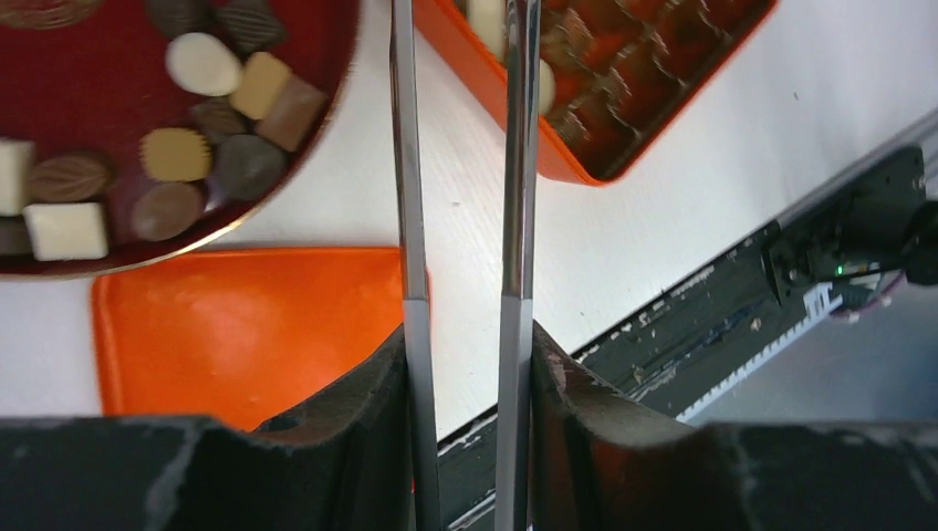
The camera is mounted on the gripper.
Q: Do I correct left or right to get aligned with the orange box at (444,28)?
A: left
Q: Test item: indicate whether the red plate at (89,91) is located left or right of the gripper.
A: left
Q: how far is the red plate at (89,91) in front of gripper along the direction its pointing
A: 13.7 cm
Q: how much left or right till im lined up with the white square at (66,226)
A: 19.7 cm left
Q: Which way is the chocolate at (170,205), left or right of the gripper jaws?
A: left
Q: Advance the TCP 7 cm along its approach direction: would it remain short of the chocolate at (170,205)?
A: yep
